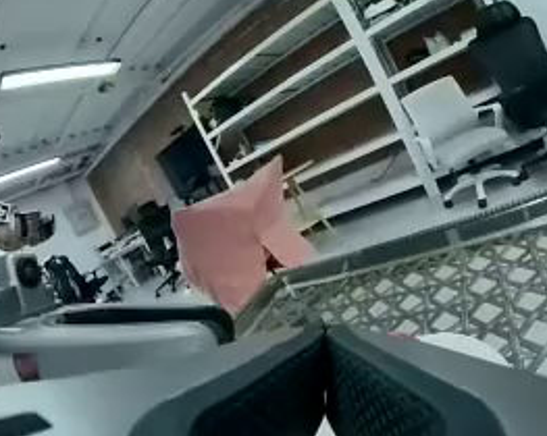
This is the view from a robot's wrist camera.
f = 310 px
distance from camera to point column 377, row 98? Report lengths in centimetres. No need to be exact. 280cm
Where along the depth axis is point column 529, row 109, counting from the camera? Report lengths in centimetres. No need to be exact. 132cm
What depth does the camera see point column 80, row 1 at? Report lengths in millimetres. 2192mm
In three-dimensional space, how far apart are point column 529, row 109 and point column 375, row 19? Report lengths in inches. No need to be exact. 56in
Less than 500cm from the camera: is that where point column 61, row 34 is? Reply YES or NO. YES
